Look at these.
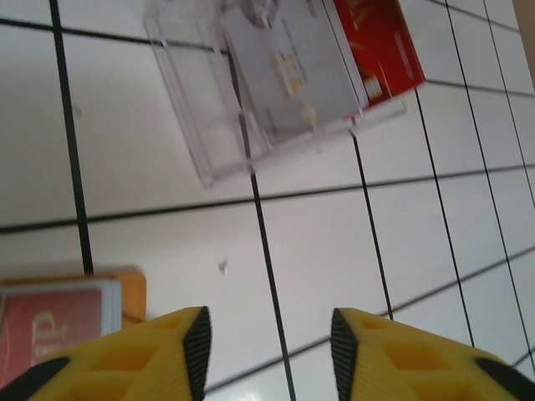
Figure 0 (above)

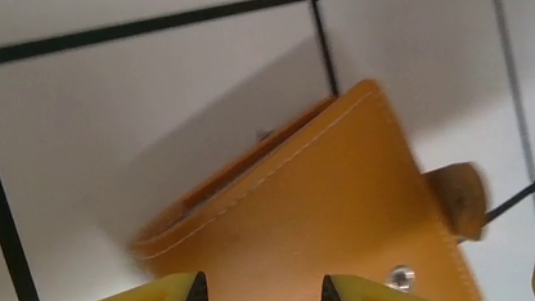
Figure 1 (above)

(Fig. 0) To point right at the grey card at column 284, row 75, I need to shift 0.9 centimetres to the right and 5.3 centimetres up.
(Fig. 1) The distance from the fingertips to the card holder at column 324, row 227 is 4.0 centimetres.
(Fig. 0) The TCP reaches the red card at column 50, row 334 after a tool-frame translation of 9.2 centimetres to the left, 3.9 centimetres down and 2.9 centimetres forward.
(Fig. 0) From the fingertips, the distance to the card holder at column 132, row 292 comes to 9.8 centimetres.
